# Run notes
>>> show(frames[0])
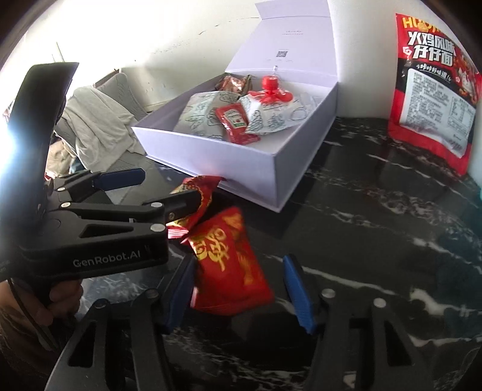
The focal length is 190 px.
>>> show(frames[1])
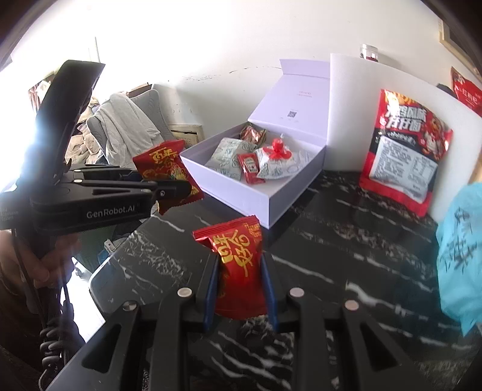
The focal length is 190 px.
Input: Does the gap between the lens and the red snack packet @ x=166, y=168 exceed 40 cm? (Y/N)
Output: N
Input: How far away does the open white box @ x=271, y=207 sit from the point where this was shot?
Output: 24.4 cm
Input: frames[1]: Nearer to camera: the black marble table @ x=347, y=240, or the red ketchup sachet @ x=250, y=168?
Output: the black marble table
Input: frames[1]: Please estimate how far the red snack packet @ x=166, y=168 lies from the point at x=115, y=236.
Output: 96.7 cm
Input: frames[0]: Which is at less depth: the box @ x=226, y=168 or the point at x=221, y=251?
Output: the point at x=221, y=251
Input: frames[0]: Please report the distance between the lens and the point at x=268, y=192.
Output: 14.0 cm
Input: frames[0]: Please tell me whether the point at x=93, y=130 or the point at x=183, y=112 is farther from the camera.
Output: the point at x=93, y=130
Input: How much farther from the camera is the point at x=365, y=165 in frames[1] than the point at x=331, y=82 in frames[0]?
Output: 8.7 cm
